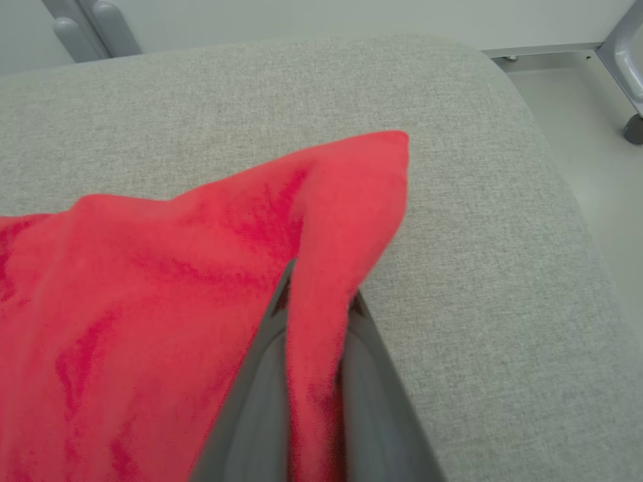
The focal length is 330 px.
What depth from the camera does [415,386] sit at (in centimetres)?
14.4

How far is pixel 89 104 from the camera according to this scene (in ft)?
0.68

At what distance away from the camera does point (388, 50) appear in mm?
241

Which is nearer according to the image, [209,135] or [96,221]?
[96,221]

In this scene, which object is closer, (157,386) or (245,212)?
(157,386)

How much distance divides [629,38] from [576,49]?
0.08 metres

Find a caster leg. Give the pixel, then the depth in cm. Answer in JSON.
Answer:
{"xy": [639, 87], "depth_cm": 61.1}

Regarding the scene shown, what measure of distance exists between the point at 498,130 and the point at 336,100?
104 millimetres

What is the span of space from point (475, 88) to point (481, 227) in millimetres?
112

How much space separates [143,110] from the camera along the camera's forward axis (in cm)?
20.3

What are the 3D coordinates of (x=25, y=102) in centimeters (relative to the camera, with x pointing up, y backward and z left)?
(9.4, -20.8, 20.0)

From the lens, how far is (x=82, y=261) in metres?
0.15

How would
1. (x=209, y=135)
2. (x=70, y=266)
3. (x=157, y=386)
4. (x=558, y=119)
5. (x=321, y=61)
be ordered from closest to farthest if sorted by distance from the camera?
(x=157, y=386), (x=70, y=266), (x=209, y=135), (x=321, y=61), (x=558, y=119)

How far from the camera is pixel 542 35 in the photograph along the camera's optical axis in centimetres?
60.7

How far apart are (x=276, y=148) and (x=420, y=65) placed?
126 millimetres

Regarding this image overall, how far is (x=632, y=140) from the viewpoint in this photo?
0.65 metres

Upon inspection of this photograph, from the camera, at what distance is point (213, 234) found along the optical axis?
15.3 centimetres

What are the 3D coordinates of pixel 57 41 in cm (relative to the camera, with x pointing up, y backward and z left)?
(30.3, -46.4, 39.8)

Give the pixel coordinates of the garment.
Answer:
(143, 314)
